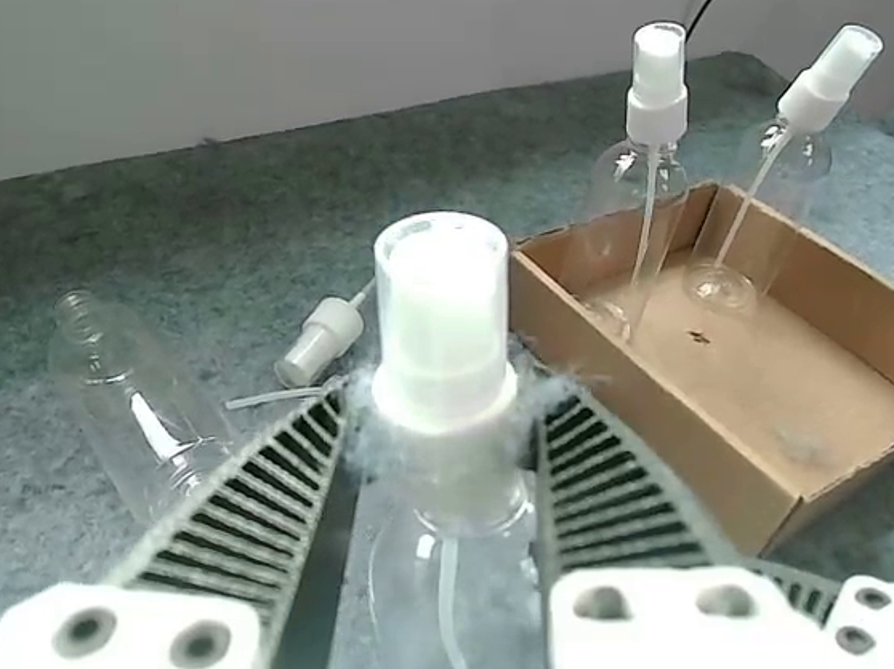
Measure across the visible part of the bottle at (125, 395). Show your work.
Actual span: about 4.7 cm
Edge pixels: (83, 430), (171, 357)
Span in the image = sqrt((171 - 83)^2 + (430 - 357)^2) = 114 px
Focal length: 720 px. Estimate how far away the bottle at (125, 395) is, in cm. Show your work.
Depth = focal length * actual span / span in the image = 720 * 4.7 / 114 = 29.7 cm
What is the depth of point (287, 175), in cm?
44.5
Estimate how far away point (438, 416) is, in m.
0.104
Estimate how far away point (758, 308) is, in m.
0.391
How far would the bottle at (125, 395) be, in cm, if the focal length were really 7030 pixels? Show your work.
Depth = focal length * actual span / span in the image = 7030 * 4.7 / 114 = 289.8 cm
